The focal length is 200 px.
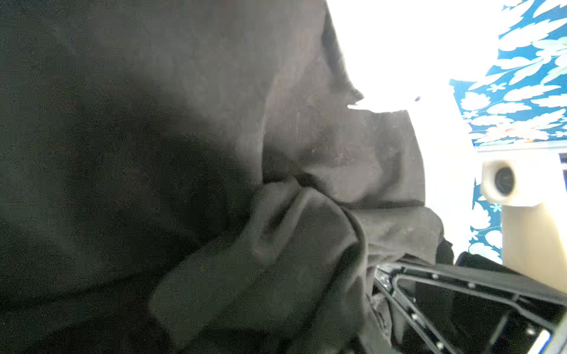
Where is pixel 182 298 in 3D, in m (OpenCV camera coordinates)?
(-0.035, 0.043, 0.075)

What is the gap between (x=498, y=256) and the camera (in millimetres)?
577

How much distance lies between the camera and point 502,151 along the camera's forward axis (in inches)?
25.02

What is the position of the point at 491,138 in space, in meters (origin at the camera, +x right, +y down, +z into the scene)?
(0.660, -0.116, 0.593)

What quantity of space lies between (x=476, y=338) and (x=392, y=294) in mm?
65

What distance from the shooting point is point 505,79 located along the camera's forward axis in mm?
415

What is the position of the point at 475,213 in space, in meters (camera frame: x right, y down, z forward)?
(0.652, 0.103, 0.632)

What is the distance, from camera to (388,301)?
0.283ft

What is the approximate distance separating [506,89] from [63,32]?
70.5 cm

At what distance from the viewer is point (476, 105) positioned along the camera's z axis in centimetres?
49.5

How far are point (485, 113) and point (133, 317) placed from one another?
0.776 metres

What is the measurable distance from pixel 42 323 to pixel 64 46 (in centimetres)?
9.4

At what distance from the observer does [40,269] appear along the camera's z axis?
0.241 feet

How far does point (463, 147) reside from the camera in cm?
52.3

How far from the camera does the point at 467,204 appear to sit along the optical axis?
561 millimetres

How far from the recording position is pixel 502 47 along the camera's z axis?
1.175 ft
